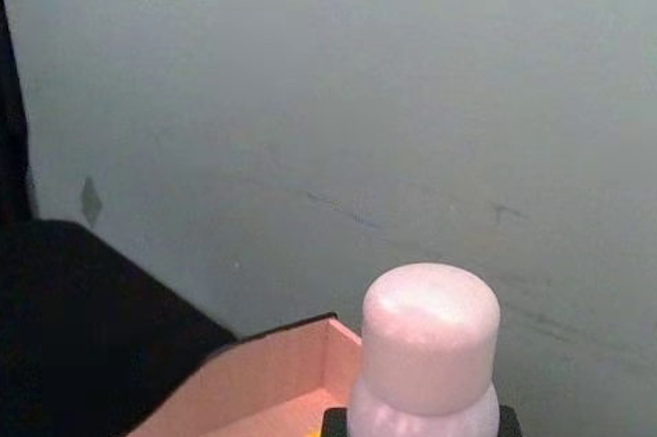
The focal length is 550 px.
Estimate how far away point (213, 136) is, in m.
0.52
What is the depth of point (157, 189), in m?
0.62
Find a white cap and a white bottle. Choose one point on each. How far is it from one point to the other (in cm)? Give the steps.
White cap: at (429, 314), depth: about 12.4 cm
White bottle: at (422, 408), depth: about 12.9 cm
Difference across the image: about 2.3 cm
Depth difference = 12.9 - 12.4 = 0.5 cm
Distance = sqrt(difference across the image^2 + depth difference^2) = sqrt(2.3^2 + 0.5^2) = 2.4 cm
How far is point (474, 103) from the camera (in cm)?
33.3
